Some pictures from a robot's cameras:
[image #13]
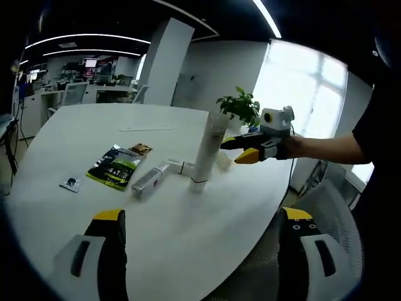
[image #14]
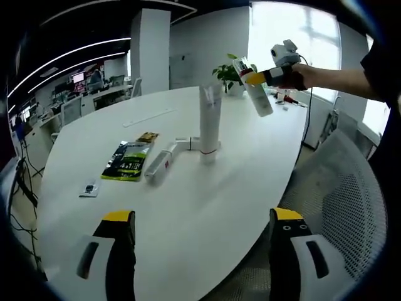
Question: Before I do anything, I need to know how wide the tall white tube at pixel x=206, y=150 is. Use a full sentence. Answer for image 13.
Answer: The span of the tall white tube at pixel x=206, y=150 from edge to edge is 3.8 centimeters.

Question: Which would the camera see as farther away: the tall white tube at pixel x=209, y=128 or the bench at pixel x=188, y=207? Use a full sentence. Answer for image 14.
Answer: Of the tall white tube at pixel x=209, y=128 and the bench at pixel x=188, y=207, the camera is farther from the tall white tube.

